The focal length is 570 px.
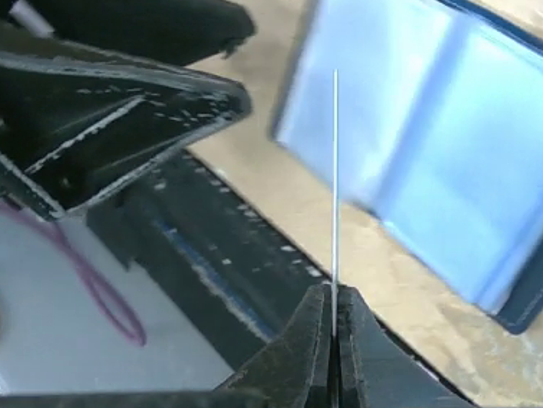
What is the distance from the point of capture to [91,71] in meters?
0.187

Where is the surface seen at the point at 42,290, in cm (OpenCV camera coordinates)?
(-22.6, 8.7, 58.8)

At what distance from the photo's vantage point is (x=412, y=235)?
238 mm

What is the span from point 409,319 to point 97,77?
170 millimetres

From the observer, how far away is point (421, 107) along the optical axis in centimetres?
22.4

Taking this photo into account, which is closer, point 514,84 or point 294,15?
point 514,84

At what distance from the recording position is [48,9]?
0.232 m

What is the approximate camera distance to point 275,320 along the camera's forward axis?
33.3 cm

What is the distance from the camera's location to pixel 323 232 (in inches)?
11.56

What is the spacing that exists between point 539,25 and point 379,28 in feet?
0.203

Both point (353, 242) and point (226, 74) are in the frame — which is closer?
point (353, 242)

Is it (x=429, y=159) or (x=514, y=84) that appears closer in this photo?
(x=514, y=84)

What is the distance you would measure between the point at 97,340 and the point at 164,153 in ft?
1.168

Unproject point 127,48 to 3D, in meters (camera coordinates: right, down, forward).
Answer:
(-0.058, -0.063, 0.242)

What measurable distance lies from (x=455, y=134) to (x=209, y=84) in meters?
0.094

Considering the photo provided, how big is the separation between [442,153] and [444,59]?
0.117ft

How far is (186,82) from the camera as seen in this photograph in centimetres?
19.5

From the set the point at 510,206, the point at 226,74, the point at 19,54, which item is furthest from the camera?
the point at 226,74

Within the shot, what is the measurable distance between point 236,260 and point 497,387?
6.73 inches

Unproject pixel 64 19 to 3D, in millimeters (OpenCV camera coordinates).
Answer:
(-80, -71, 234)

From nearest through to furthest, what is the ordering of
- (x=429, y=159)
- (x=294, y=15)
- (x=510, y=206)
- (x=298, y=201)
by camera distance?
1. (x=510, y=206)
2. (x=429, y=159)
3. (x=294, y=15)
4. (x=298, y=201)

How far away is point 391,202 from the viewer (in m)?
0.244

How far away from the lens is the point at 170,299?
408 millimetres
